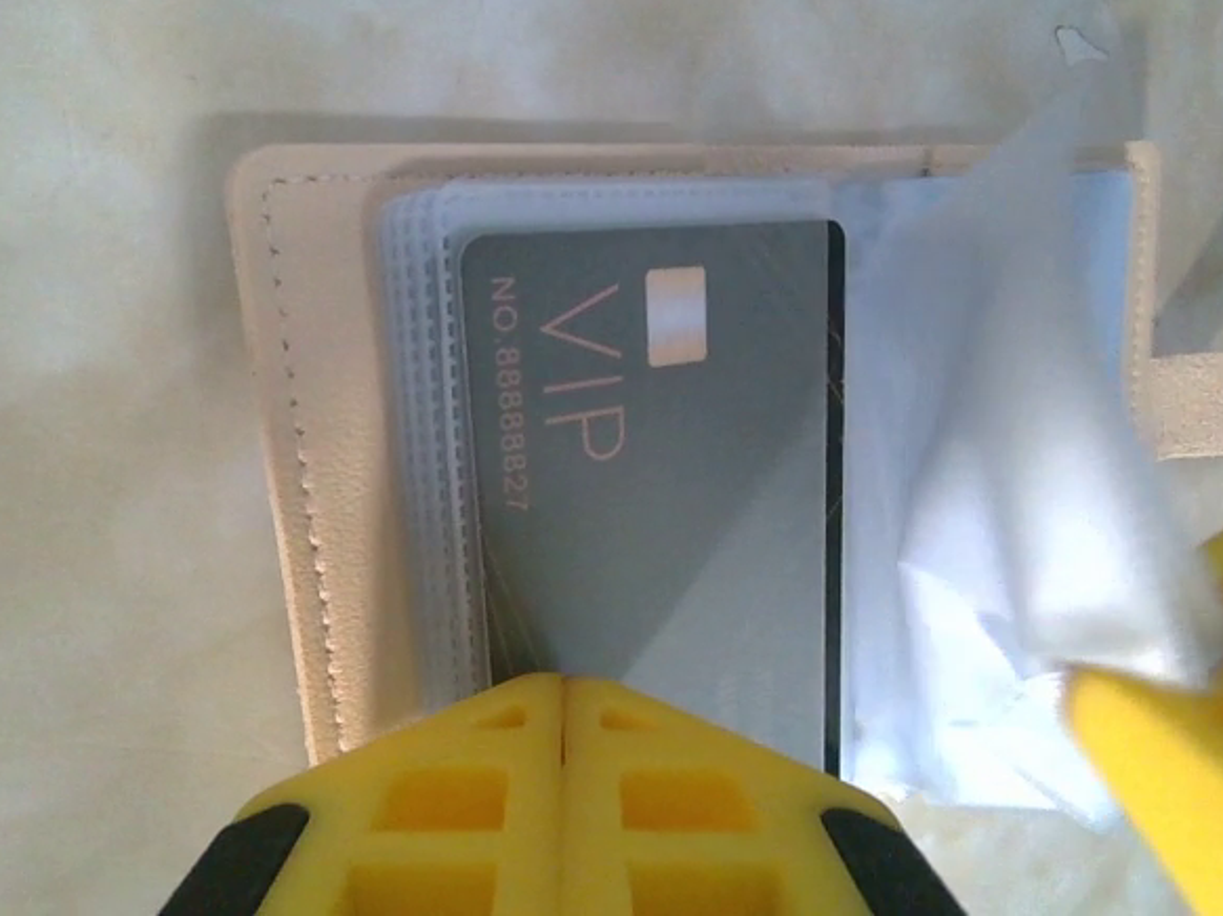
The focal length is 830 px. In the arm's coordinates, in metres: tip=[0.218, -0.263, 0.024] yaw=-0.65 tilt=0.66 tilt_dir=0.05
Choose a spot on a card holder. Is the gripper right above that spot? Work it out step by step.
Card holder: pixel (307, 435)
Spot straight below the gripper: (511, 684)
Gap right in the picture ≈ -0.025 m
Gap up in the picture ≈ 0.033 m
Picture right, in the arm's axes = (cos(yaw), sin(yaw)) = (cos(-0.65), sin(-0.65)) = (0.796, -0.605)
Picture up, in the arm's axes = (-sin(yaw), cos(yaw)) = (0.605, 0.796)
Move = gap right · picture right + gap up · picture up = -0.025 · (0.796, -0.605) + 0.033 · (0.605, 0.796) = (0.000, 0.041) m
Target = tip + move = (0.218, -0.263) + (0.000, 0.041) = (0.218, -0.222) m
Distance to move = √(0.000² + 0.041²) = 0.041 m
Lined up (within 0.02 m)? 0.041 ≥ 0.02, so no
